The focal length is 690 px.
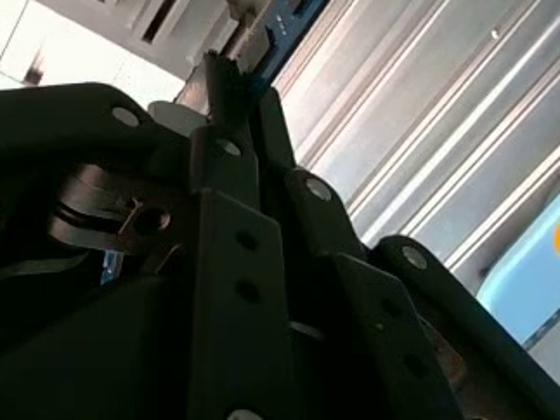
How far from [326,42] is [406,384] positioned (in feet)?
0.950

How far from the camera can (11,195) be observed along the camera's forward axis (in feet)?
0.317

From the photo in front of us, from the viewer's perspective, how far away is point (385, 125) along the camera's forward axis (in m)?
0.390

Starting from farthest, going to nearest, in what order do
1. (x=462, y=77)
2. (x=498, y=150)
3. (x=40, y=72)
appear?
(x=498, y=150), (x=462, y=77), (x=40, y=72)

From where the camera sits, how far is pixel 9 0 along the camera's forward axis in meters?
0.326

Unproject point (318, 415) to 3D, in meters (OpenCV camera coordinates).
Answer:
(0.004, 0.025, 0.088)

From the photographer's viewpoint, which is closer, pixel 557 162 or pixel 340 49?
pixel 340 49

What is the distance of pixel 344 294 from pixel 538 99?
0.325 m

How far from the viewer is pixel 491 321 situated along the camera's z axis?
0.126 metres

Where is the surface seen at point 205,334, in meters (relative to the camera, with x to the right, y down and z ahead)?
(-0.009, 0.014, 0.080)

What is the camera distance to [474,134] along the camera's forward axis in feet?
1.311

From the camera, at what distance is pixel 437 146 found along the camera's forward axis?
40.2 centimetres

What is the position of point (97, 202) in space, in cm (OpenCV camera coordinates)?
(-3.0, -0.1, 10.9)

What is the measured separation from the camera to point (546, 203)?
42.0 centimetres

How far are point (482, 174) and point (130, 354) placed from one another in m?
0.365

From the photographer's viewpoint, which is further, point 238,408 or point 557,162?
point 557,162

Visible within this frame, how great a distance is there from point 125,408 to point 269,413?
1.5 cm

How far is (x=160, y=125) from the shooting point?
124 mm

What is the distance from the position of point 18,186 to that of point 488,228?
379 millimetres

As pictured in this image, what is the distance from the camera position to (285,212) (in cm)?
12.8

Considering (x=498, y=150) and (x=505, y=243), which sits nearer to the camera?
(x=498, y=150)

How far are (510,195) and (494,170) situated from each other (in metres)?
0.021

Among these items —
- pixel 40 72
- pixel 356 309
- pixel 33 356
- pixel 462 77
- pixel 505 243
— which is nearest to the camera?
pixel 33 356
